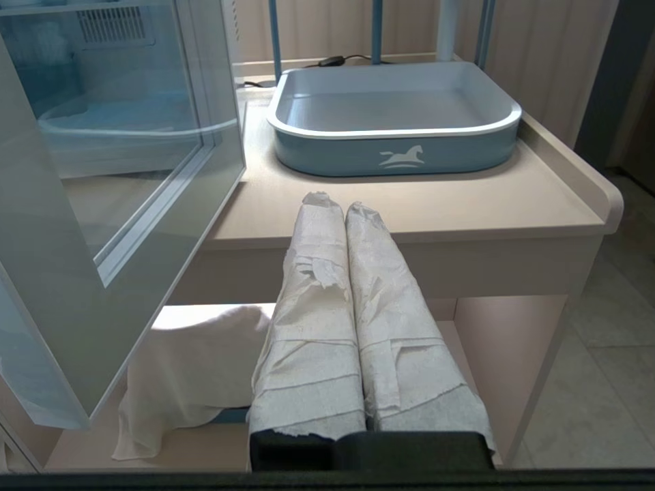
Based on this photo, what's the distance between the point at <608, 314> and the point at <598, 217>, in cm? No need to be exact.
Just about 132 cm.
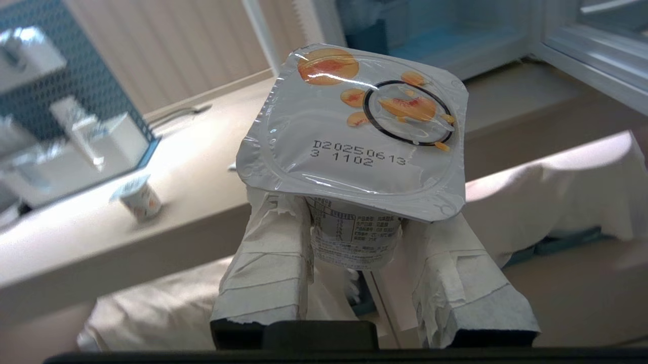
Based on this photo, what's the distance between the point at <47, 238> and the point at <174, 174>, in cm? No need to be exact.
Just about 27 cm.
